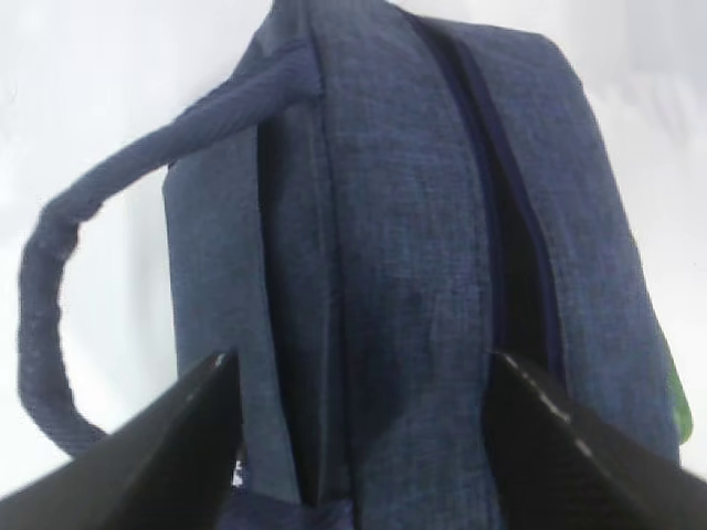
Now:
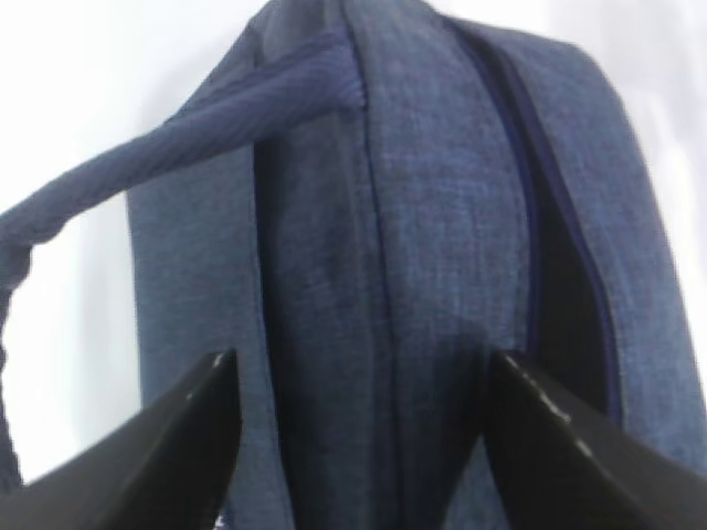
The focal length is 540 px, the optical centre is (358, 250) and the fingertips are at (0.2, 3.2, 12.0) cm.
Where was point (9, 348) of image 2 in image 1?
[64, 308]
